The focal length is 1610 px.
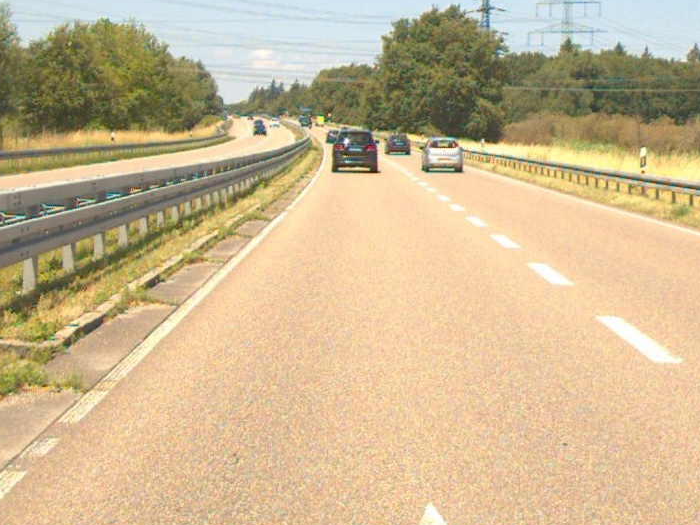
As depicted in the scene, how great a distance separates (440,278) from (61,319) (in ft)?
20.3

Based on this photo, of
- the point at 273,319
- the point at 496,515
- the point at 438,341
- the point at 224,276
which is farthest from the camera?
the point at 224,276

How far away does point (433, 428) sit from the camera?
841 cm

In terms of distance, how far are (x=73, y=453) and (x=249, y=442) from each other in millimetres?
895

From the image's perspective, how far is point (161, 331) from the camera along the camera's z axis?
12505 millimetres

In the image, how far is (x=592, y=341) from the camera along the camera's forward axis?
12.1 m

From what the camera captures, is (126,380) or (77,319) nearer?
(126,380)

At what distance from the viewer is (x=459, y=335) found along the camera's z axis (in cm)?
1235

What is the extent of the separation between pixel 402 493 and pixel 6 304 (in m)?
6.95

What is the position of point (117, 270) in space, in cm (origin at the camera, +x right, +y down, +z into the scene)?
(-234, 7, 1642)

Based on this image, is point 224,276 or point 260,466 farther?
point 224,276

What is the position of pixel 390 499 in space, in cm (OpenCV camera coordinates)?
(17, 93, 675)

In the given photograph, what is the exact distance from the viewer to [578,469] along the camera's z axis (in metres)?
7.41

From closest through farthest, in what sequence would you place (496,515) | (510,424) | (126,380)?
(496,515) < (510,424) < (126,380)

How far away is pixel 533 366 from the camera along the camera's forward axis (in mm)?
10733

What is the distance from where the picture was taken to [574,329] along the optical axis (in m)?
12.8

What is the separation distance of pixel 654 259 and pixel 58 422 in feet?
41.9

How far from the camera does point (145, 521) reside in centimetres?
644

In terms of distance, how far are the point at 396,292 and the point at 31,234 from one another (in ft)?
12.0

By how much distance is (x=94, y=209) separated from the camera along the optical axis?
16.5 meters

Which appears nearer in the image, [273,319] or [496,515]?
[496,515]

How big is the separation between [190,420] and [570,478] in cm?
235

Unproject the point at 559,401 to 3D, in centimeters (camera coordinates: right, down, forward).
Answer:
(122, 77, 942)
